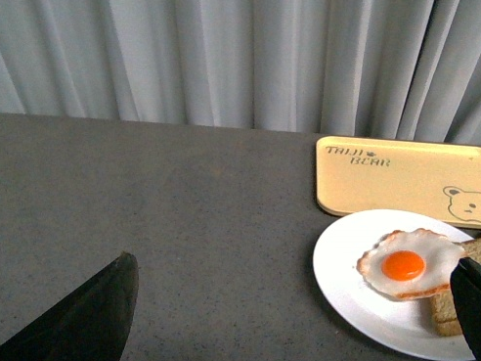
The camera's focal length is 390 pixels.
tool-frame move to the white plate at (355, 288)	right: 3.7 inches, then down: 9.0 inches, then forward: 8.8 inches
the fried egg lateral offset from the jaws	right: 5.9 inches
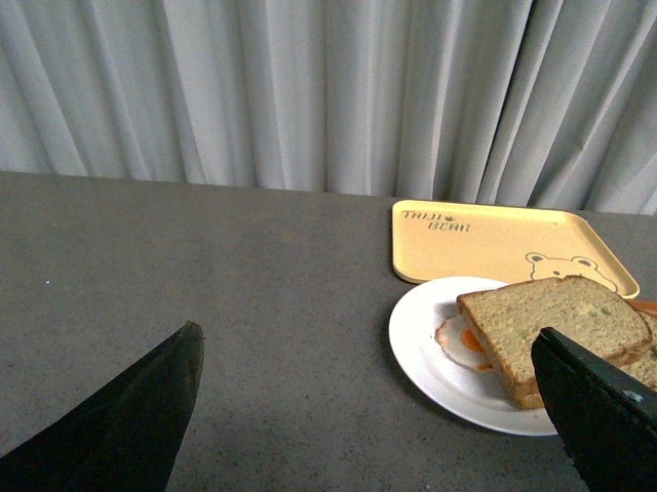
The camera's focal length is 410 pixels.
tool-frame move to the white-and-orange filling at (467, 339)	right: 5.2 inches, then down: 8.4 inches, then forward: 9.2 inches
